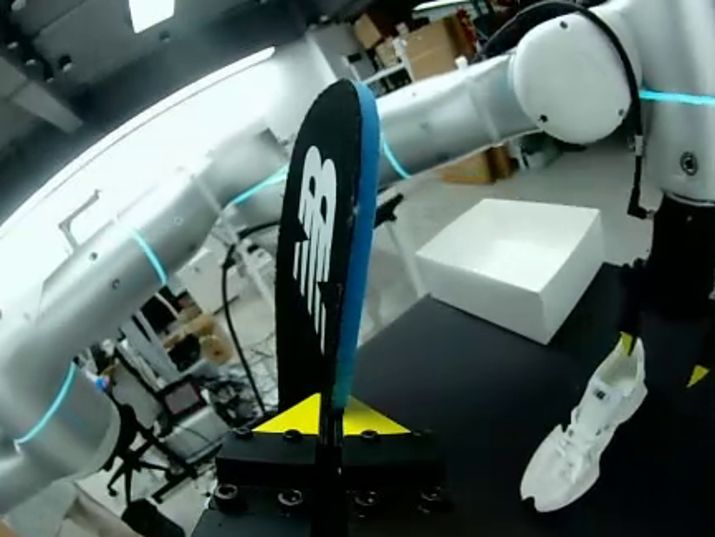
Input: Going by depth from the camera, is point (x=446, y=17) the nearer one relative to point (x=340, y=45)? Format: JSON
Output: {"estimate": true}
Input: What is the distance between point (x=263, y=305) and point (x=446, y=17), measured point to point? I need it in cm. Format: JSON
Output: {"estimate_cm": 341}
Input: How far away from the viewer does point (x=368, y=317) sit? I need it in cm. Format: JSON
Output: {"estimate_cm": 233}
